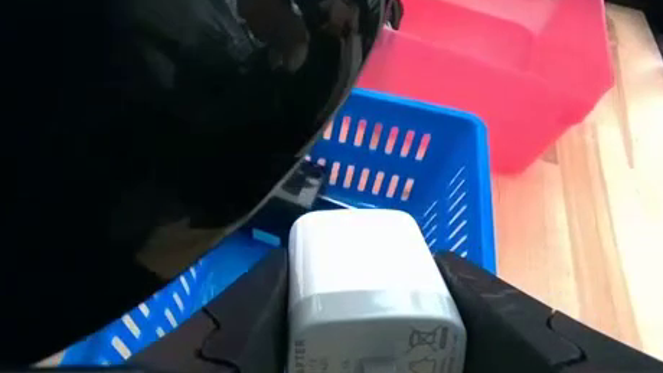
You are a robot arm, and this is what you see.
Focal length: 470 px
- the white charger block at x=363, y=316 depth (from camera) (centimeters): 7.5
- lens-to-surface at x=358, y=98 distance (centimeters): 19.2
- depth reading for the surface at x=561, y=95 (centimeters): 20.9
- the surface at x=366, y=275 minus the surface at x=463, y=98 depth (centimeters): -13.8
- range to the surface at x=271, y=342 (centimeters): 8.0
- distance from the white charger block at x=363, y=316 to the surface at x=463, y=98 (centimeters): 16.9
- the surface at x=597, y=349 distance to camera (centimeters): 6.3
